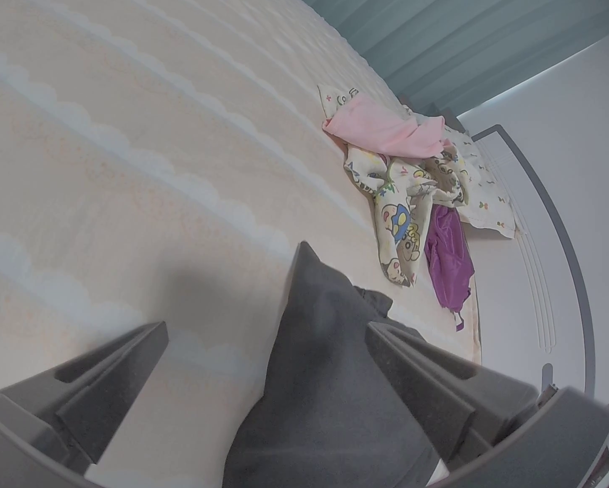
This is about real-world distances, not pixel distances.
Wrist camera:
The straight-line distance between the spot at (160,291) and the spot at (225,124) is 12.2 cm.
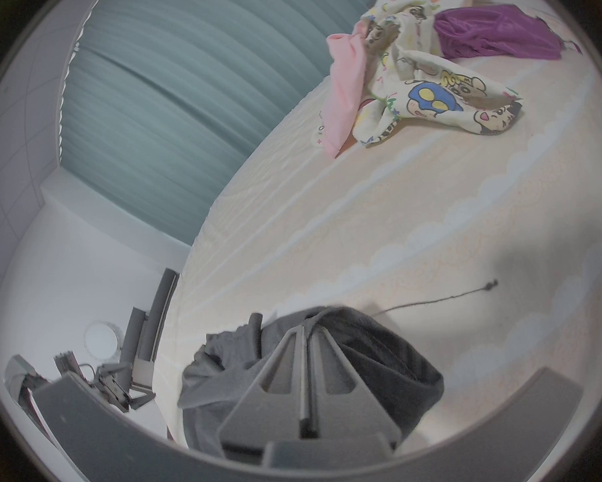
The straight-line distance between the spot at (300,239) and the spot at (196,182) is 186.0 cm.
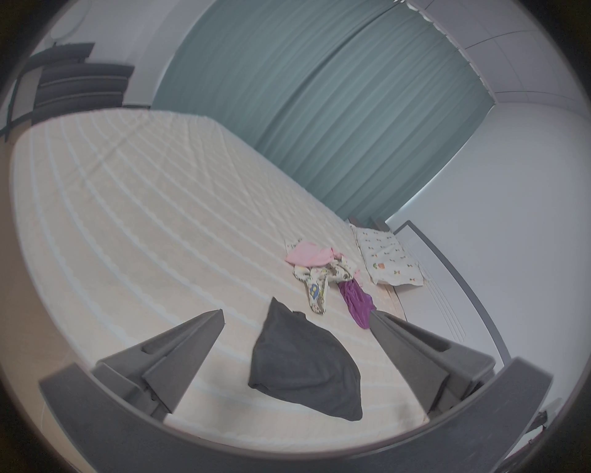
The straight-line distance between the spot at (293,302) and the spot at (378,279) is 68.9 cm.
